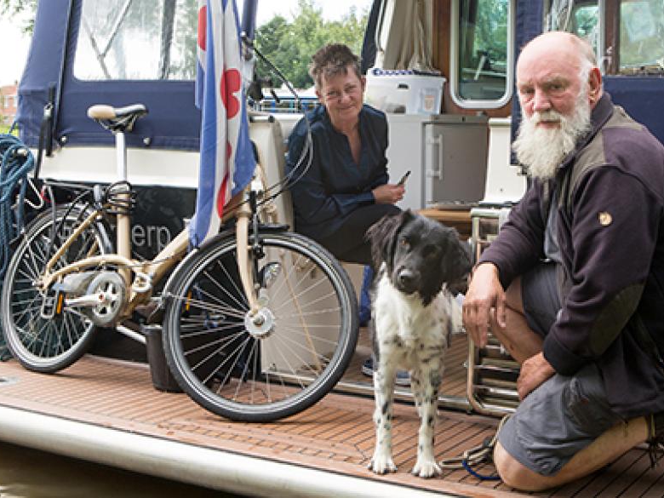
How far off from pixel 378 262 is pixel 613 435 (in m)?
0.94

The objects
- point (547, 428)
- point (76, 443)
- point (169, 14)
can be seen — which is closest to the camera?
point (547, 428)

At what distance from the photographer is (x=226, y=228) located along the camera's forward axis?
4510 mm

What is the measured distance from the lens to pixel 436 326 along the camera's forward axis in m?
3.57

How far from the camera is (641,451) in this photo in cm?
373

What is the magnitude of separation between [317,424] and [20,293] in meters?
1.86

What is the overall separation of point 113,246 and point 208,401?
3.52ft

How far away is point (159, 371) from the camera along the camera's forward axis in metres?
4.63

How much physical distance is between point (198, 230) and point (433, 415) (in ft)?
4.24

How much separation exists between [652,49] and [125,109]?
224 cm

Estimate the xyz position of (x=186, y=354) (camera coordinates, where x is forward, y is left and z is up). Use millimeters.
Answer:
(4444, 575, -418)

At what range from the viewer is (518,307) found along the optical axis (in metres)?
3.54

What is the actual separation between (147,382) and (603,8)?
2.43 metres

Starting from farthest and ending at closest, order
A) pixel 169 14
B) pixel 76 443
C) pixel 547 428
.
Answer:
pixel 169 14, pixel 76 443, pixel 547 428

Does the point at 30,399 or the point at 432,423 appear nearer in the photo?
the point at 432,423

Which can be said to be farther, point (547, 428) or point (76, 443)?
point (76, 443)

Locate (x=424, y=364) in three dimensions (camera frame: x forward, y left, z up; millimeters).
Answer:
(3579, -297, -372)

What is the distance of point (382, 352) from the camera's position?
359cm

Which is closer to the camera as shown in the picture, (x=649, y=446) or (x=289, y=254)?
(x=649, y=446)

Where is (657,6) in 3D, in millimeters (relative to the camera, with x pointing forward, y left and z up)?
(3772, -1108, 826)

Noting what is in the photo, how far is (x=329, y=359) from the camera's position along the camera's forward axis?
16.2 ft

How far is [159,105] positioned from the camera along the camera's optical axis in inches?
191

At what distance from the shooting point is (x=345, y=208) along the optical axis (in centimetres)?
477
